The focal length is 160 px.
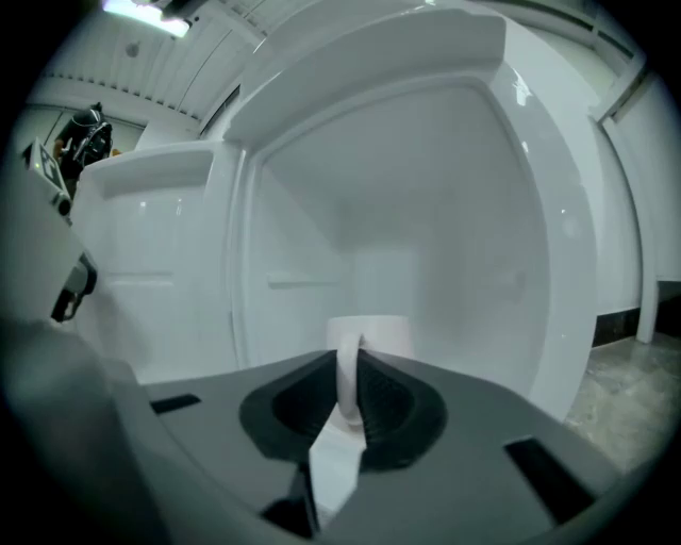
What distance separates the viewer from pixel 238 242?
152 mm

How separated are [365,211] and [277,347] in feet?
0.79

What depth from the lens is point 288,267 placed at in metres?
0.20

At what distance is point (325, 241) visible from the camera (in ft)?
0.83

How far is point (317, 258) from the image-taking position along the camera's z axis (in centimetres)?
24.0

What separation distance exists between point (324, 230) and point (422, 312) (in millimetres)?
196

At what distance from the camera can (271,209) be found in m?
0.18

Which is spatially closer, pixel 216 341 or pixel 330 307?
pixel 216 341

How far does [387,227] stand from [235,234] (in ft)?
0.69

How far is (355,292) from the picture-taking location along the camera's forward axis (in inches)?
10.67

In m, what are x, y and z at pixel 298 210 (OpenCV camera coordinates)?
(-0.063, -0.086, 0.213)

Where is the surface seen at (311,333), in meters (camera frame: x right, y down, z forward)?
(-0.046, 0.088, 0.219)

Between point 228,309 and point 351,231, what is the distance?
0.710ft

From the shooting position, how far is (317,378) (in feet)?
0.26

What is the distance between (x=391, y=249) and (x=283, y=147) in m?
0.20

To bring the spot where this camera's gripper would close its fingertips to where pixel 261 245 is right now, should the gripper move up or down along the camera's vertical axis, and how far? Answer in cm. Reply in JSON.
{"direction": "up", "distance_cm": 8.3}

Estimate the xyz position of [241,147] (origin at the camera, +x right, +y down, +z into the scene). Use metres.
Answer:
(-0.123, -0.149, 0.145)

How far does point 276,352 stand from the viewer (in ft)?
0.57

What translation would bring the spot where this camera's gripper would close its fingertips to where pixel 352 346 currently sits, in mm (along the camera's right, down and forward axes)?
(13, -3, -4)

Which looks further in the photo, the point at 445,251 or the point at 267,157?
the point at 445,251

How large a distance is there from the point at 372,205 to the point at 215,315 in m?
0.27

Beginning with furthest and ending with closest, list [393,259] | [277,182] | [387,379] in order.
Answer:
[393,259], [277,182], [387,379]

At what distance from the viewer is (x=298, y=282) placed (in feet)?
0.69

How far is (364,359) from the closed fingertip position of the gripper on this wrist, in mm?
24

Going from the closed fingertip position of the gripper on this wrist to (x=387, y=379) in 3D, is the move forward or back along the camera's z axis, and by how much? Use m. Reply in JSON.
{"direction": "back", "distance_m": 0.036}

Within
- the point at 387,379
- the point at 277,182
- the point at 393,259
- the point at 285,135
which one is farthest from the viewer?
the point at 393,259
